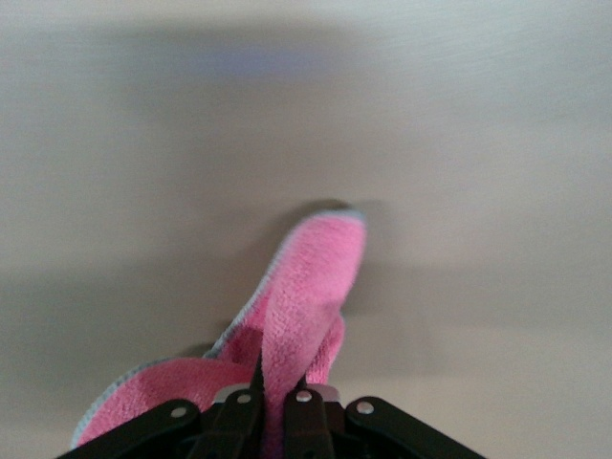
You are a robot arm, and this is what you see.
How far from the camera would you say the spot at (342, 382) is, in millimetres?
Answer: 205 millimetres
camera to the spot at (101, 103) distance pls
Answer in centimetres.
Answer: 15 centimetres
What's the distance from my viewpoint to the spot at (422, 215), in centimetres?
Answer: 16 centimetres
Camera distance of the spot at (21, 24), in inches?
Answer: 5 inches
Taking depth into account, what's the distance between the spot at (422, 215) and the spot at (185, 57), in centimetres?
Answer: 11 centimetres
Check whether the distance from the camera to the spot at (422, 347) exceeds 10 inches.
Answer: no
